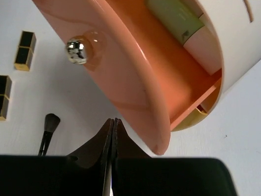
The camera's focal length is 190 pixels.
Seen from the camera, the silver knob at <77, 50> lies at a depth of 15.2cm.
The depth of the spot at pixel <44, 22> is 40.3cm.
From the camera's viewpoint, the closer of the spot at pixel <214, 89> and the spot at pixel <3, 29> is the spot at pixel <214, 89>.
The real-world distance between the spot at pixel <44, 22> and the silver knob at <77, 50> is approximately 31.3cm.
The spot at pixel <126, 86> has a depth from the camera of 14.7cm.
The range from the camera to the spot at pixel <233, 154> is 39.4cm.
The actual distance between the spot at pixel <146, 94> and the spot at pixel <214, 89> is close to 8.0cm.
